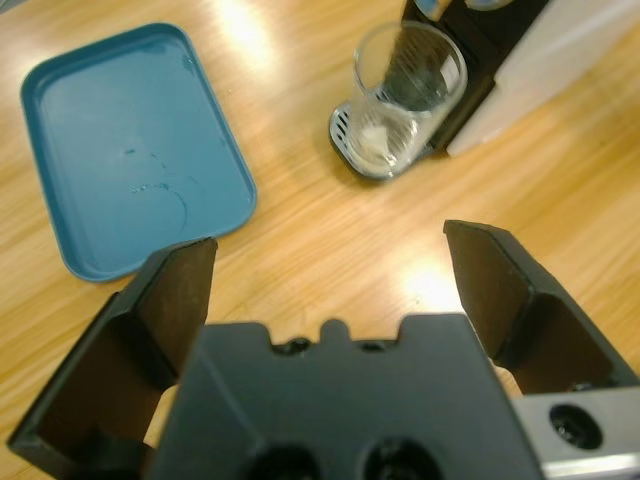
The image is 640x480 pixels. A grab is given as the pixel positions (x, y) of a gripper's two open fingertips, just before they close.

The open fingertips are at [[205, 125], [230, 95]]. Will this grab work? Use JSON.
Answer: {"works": false, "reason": "slips"}

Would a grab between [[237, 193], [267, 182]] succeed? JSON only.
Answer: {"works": false, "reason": "off_balance"}

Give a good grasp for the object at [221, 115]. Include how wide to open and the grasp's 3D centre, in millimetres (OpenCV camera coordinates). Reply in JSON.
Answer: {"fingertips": [[205, 118], [233, 108]], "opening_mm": 29, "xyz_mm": [-105, -142, 289]}

